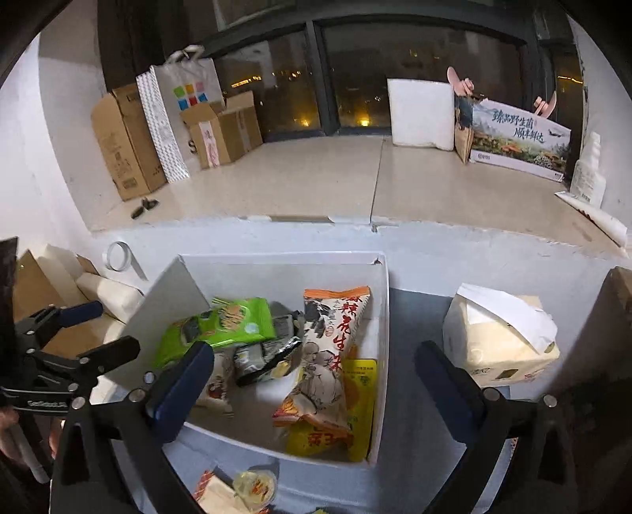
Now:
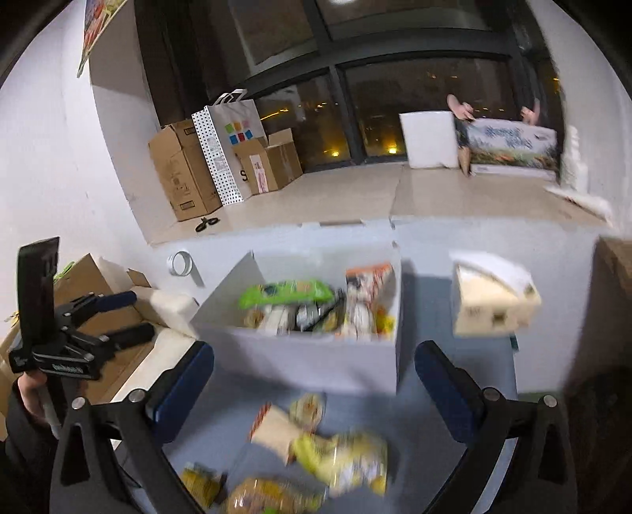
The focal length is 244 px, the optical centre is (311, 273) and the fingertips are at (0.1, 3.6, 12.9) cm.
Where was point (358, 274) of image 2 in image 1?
[321, 305]
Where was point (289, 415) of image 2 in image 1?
[234, 489]
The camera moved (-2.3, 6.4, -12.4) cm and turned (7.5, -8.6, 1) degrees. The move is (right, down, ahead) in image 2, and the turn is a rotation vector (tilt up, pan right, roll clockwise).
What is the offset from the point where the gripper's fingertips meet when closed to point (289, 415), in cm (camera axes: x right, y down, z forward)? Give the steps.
Match in image 1: (234, 489)
Lens distortion: too large to triangulate
Depth ~ 27.6 cm
Right of the camera ~ -2.8 cm
Down from the camera ~ 18.4 cm
Offset = (right, down, depth) - fingertips = (-2.8, 18.4, 27.6) - (0.1, 3.6, 12.9) = (-2.9, 14.8, 14.7) cm
Is that point where the fingertips would close? no
